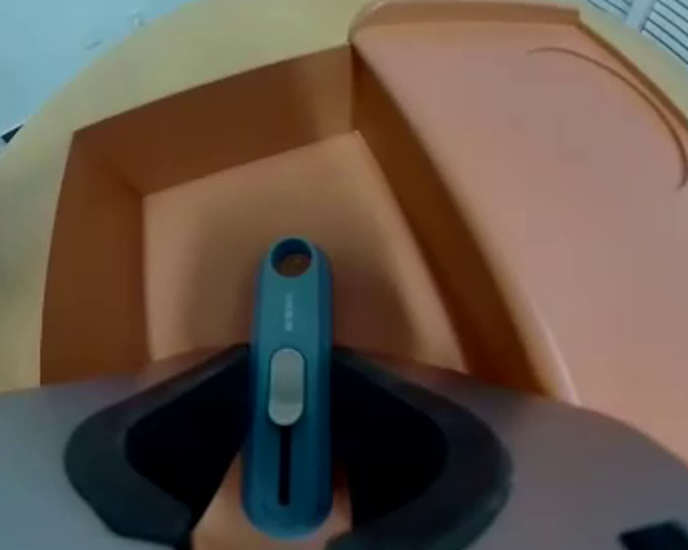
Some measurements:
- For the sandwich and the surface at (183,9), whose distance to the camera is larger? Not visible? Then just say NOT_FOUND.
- NOT_FOUND
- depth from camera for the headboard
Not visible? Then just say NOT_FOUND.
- NOT_FOUND
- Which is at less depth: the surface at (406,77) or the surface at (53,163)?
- Looking at the surface at (406,77) and the surface at (53,163), the camera sits closer to the surface at (406,77).
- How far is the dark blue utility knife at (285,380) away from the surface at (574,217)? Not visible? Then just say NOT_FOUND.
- The vector from the dark blue utility knife at (285,380) to the surface at (574,217) has a length of 100 millimeters.
